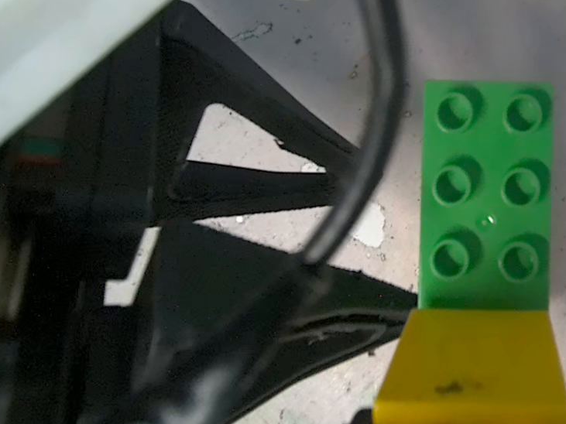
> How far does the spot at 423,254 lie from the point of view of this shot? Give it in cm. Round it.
approximately 12cm
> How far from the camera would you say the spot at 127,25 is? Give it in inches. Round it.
approximately 3in
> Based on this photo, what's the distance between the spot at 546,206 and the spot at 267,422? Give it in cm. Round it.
approximately 18cm
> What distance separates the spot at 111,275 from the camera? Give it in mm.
approximately 102mm
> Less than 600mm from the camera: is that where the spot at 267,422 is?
yes
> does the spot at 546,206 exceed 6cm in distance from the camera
yes
